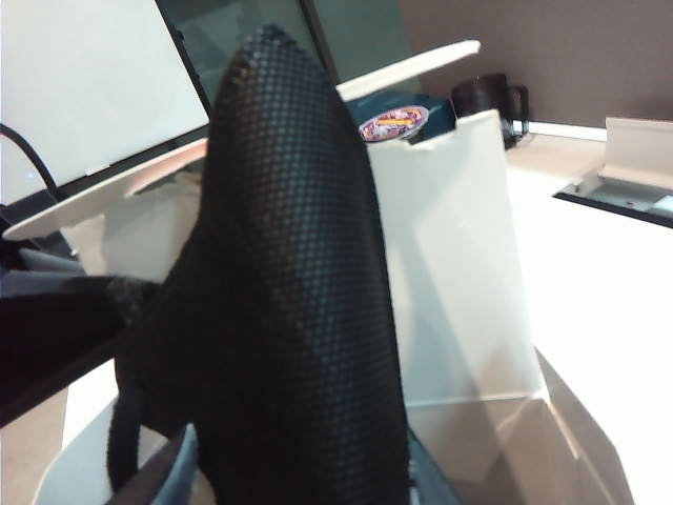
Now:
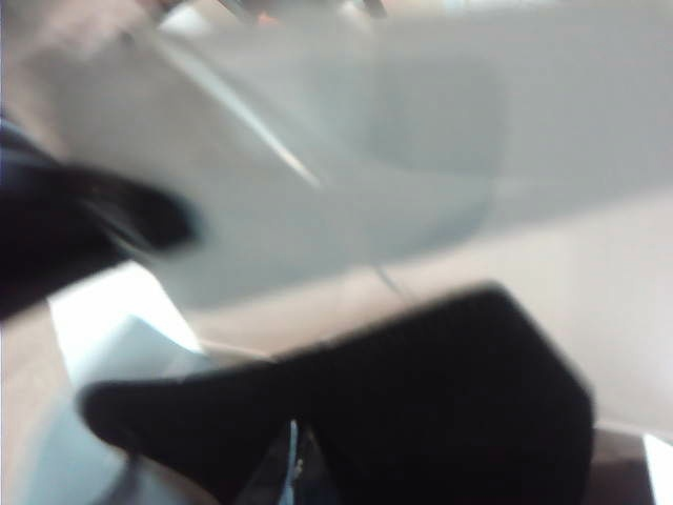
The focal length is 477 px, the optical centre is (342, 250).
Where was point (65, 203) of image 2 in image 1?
moved
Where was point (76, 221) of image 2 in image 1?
moved
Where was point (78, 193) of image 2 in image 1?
moved
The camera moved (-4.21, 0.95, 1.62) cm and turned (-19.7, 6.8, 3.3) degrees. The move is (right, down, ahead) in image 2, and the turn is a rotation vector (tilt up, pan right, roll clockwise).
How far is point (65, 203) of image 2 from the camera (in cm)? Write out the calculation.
Match in image 1: it moved, so can't triangulate
Depth ≈ 8.9 cm
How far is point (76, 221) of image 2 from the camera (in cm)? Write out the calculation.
Match in image 1: it moved, so can't triangulate
Depth ≈ 9.2 cm
